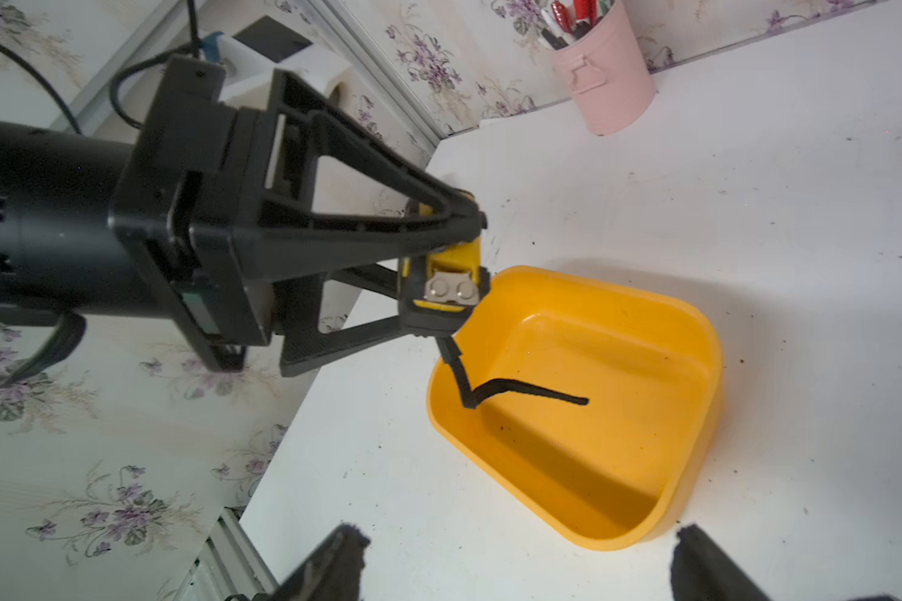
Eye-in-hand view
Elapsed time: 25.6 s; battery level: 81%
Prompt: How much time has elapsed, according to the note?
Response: 25.6 s

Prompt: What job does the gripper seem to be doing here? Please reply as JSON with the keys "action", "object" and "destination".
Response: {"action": "placing or lifting out", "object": "black-and-yellow item with a black strap", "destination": "yellow-orange container or away from it"}

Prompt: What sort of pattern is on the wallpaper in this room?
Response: The wallpaper has sprays of purple flowers on a pale background.

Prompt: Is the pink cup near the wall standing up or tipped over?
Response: Standing upright

Prompt: Approach-axis distance from fingertips to the black-and-yellow tape measure at pixel column 449, row 256, please. I need it in cm. Answer in a sentence.
Response: The forward offset of the black-and-yellow tape measure at pixel column 449, row 256 from the gripper's fingertips along the gripper's axis is 10.0cm.

